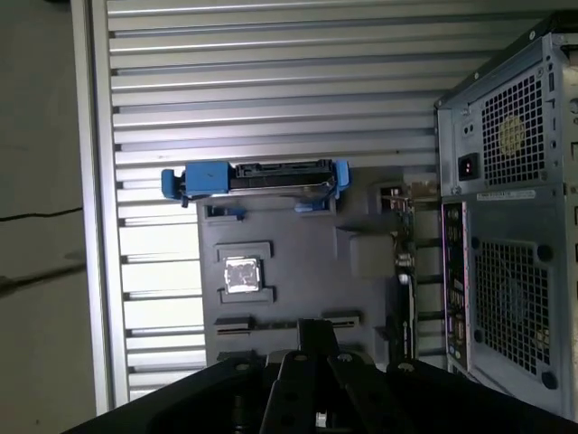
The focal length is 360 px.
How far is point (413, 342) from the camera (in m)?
0.302
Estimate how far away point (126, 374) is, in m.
0.377
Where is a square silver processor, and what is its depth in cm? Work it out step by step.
Pixel: (241, 270)
Edge pixels: (224, 275), (259, 275)
Size in the image = 259 - 224 = 35 px
Real size ~ 3.5 cm
Distance = focal length * real size / size in the image = 360 * 3.5 / 35 = 36.0 cm
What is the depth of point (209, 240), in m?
0.367
